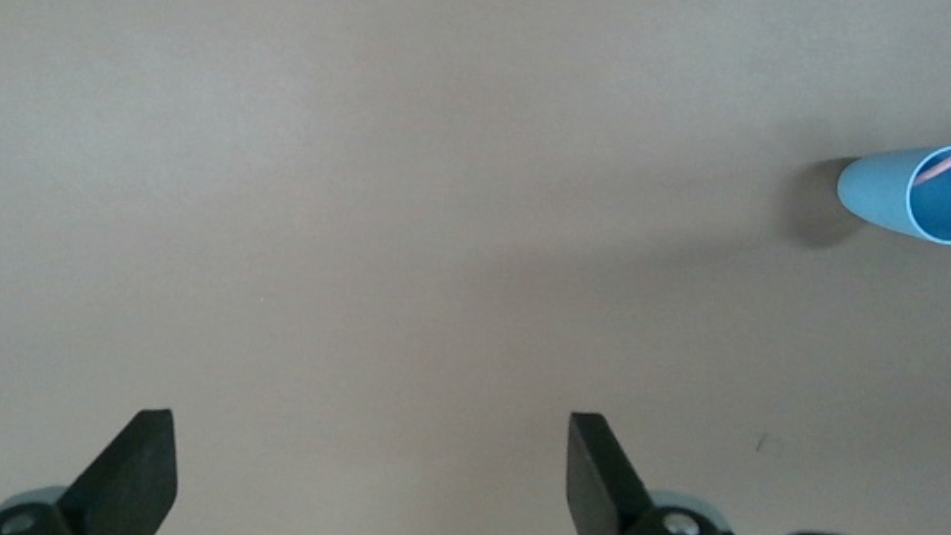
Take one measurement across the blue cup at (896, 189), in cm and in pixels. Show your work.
Real span ≈ 6.6 cm
Edge pixels: (896, 152), (896, 231)
Apparent span = 231 - 152 = 79 px
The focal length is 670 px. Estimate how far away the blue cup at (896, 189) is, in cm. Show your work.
Distance = focal length · real span / apparent span = 670 · 6.6 / 79 = 56.0 cm
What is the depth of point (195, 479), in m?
0.63
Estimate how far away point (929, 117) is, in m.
0.62
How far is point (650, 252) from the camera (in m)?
0.62
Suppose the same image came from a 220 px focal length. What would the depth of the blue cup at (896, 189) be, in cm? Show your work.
Distance = focal length · real span / apparent span = 220 · 6.6 / 79 = 18.4 cm
